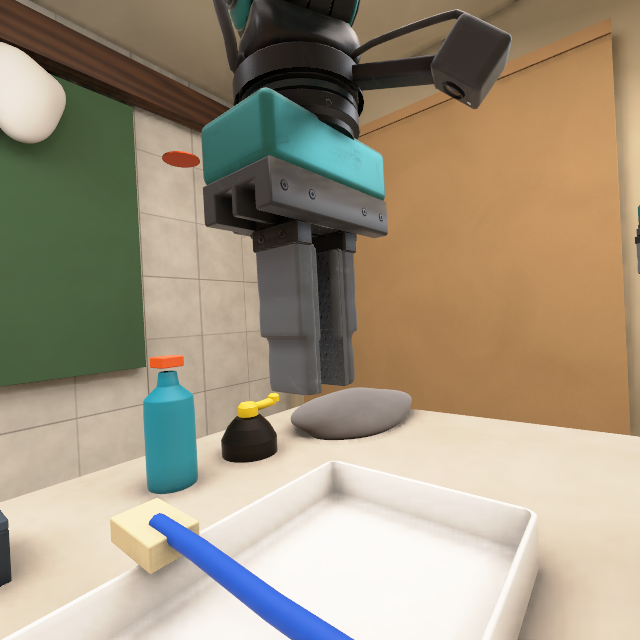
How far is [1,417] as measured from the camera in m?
1.325

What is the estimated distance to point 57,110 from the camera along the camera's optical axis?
1349 mm

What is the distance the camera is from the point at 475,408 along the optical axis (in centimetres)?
162.2

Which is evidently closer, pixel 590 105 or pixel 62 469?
pixel 590 105

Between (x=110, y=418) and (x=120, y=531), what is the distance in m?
1.516

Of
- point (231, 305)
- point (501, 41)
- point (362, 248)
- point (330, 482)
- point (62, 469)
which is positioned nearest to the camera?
point (501, 41)

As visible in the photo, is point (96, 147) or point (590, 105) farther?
point (96, 147)

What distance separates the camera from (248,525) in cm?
37.3

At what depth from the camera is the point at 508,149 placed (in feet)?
4.938

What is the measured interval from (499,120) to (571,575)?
5.488ft

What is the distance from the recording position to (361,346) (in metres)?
1.983

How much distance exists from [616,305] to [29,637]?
165.4 centimetres

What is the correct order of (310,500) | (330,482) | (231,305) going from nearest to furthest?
(310,500) → (330,482) → (231,305)

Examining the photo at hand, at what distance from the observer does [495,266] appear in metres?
1.551

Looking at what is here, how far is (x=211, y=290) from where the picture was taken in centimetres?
203.0

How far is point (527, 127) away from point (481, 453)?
1.410m

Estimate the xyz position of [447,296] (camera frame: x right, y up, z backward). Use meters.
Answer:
(0.581, 0.107, -1.683)

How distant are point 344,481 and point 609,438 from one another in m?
0.511

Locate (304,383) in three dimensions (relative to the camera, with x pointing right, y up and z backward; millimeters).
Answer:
(-7, -31, -178)

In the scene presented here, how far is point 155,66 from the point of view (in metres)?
1.827

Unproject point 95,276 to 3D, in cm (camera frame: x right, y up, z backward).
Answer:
(-92.2, 17.9, -151.7)

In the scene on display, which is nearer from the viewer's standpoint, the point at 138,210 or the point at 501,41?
the point at 501,41

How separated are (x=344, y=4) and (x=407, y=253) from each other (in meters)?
1.669
